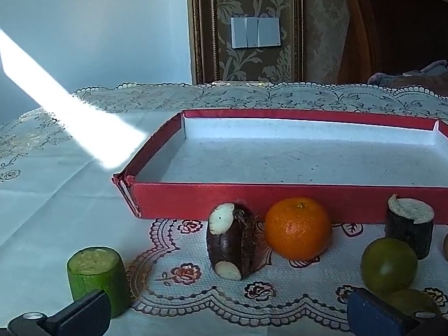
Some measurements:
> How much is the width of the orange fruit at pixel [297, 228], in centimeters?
~4.2cm.
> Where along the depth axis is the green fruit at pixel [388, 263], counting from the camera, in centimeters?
~18.4cm.
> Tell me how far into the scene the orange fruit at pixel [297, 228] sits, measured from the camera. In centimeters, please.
~21.5cm.
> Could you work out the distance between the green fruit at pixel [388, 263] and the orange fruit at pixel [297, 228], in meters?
~0.057m.
